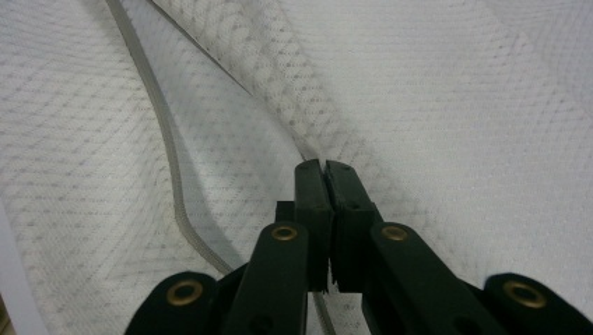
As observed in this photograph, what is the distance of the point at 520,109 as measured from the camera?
0.177 metres

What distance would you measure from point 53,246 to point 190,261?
0.163ft

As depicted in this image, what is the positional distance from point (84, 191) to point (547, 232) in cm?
22.3

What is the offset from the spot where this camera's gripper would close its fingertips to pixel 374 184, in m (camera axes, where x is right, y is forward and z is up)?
(0.031, 0.041, -0.002)

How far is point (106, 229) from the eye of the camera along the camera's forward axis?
121mm

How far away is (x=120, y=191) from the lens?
0.424ft

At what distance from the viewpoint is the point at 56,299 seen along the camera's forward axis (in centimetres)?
10.4

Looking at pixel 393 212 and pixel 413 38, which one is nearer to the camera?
pixel 393 212

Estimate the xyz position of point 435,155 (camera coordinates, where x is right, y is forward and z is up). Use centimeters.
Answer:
(7.6, 16.6, 0.6)

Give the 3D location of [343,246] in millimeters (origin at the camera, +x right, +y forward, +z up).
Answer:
(12, 78, -20)

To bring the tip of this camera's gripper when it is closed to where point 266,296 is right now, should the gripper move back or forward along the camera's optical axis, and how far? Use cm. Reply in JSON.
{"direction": "back", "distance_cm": 6.0}

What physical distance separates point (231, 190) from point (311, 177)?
0.202ft

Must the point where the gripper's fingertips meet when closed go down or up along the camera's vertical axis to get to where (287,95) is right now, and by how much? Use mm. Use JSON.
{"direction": "up", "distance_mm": 42}

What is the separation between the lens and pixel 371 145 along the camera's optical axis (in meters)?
0.165

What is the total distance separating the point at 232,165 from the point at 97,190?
0.058 meters

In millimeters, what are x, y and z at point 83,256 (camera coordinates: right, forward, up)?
(-81, 115, -34)

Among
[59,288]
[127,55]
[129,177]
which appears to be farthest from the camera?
[127,55]

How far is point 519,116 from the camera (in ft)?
0.577

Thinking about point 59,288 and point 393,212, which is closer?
point 59,288

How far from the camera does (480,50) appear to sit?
0.611 feet

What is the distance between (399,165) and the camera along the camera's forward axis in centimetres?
16.3

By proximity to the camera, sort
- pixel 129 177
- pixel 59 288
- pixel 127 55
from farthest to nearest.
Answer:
1. pixel 127 55
2. pixel 129 177
3. pixel 59 288

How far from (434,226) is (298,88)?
99 millimetres

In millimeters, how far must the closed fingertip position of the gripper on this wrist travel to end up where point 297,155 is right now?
40

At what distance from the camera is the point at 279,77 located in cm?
15.1

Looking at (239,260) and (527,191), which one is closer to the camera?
(239,260)

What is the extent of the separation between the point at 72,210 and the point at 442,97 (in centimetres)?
19.3
